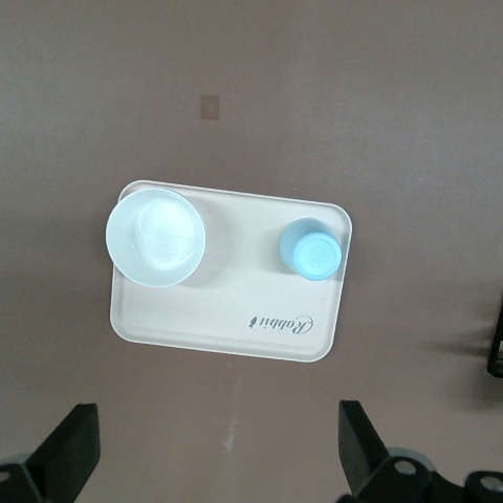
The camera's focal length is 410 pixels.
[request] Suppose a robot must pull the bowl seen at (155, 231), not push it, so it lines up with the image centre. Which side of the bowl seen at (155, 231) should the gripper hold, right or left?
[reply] right
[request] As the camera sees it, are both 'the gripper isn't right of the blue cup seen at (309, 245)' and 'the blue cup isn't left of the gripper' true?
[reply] yes
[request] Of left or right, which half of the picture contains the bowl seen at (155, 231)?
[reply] left
